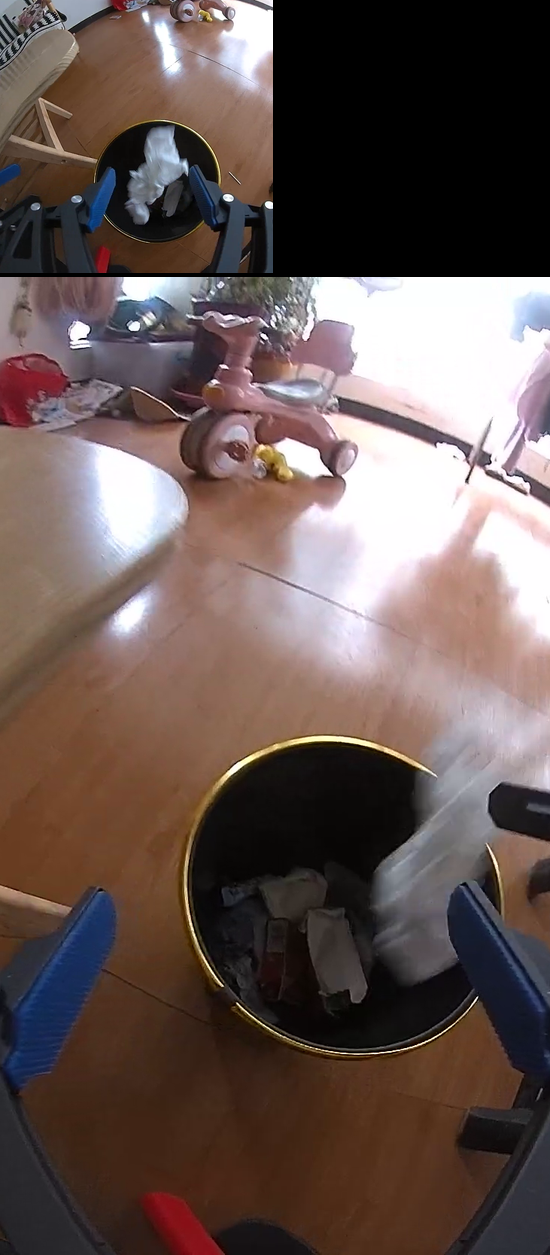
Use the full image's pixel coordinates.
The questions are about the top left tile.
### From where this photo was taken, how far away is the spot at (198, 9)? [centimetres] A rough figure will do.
around 90 centimetres

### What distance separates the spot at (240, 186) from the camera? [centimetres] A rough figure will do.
around 40 centimetres

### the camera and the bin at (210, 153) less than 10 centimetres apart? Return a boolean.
false

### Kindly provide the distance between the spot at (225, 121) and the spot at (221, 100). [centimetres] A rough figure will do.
around 11 centimetres

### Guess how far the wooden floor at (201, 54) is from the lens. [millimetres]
around 716 millimetres

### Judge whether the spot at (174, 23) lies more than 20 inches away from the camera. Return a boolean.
true

